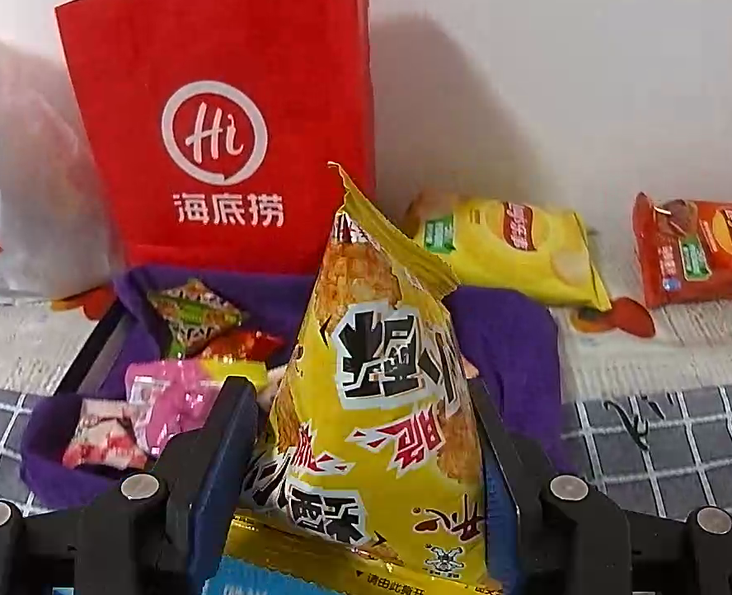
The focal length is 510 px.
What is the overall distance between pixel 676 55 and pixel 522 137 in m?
0.19

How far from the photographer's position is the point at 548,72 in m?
0.42

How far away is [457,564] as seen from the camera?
84mm

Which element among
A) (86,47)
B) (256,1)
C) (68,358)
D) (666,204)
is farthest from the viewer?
(666,204)

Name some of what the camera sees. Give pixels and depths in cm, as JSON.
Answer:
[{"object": "yellow snack bag", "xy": [387, 409], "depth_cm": 8.0}, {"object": "grey checked cloth", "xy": [716, 442], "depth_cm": 30.0}, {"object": "yellow chip bag", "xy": [518, 249], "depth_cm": 42.0}, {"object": "orange chip bag", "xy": [708, 249], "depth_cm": 41.2}]

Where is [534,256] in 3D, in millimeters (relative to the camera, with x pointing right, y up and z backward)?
(144, 33, -417)

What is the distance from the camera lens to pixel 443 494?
8.2 cm

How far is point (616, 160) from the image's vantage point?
0.47m

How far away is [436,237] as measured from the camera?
42.2 cm

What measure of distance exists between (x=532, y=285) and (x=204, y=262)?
0.920 ft

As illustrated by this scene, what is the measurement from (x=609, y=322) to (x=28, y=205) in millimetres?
516

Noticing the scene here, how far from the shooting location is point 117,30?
0.29 m

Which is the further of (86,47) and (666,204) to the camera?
(666,204)

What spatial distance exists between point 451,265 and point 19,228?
37.7 centimetres

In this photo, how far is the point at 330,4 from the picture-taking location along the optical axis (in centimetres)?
27.1

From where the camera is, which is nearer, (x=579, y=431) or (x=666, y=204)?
(x=579, y=431)

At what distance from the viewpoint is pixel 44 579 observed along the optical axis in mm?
65

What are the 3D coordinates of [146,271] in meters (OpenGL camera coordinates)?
(-0.191, 0.021, -0.415)
